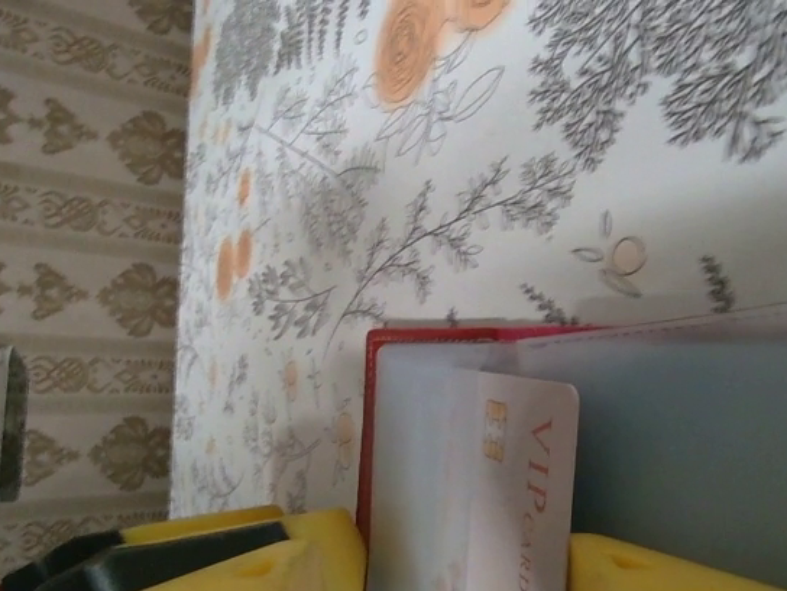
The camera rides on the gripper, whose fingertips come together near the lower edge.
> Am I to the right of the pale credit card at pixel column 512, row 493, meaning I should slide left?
Nope.
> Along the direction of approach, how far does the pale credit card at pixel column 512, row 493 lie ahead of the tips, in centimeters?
1.1 cm.
